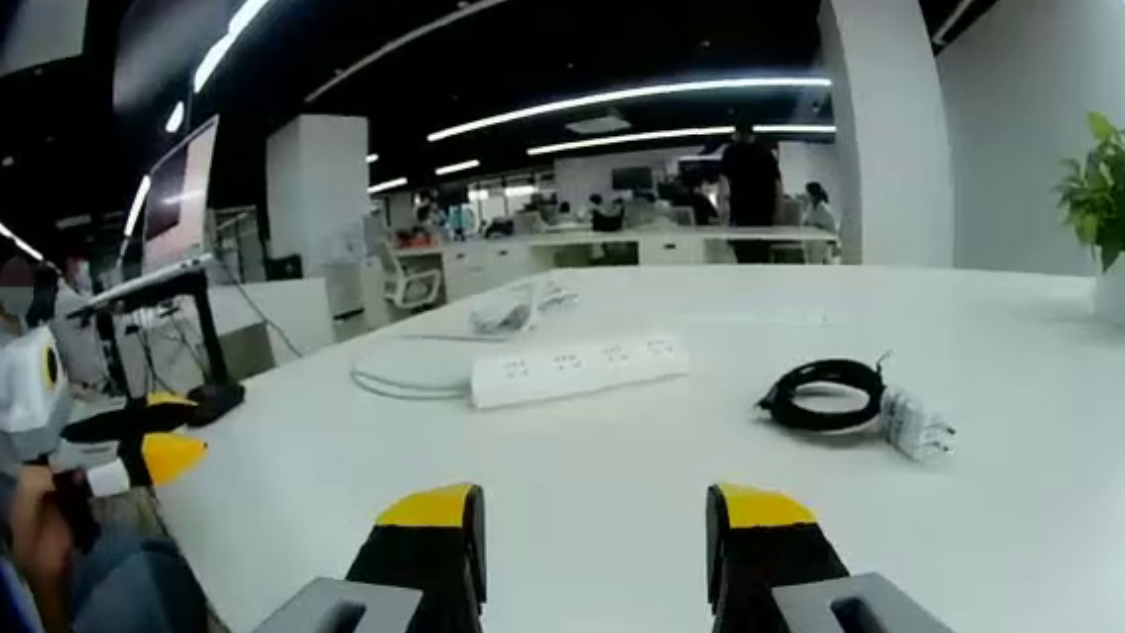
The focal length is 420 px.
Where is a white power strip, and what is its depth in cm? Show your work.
Pixel: (534, 374)
Edges: (471, 384), (684, 352)
Size in pixels = sqrt((684 - 471)^2 + (384 - 352)^2) = 215 px
Physical size: about 19.9 cm
Depth = focal length * physical size / size in pixels = 420 * 19.9 / 215 = 38.9 cm
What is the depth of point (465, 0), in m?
2.44
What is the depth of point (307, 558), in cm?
15.7
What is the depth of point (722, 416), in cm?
30.9
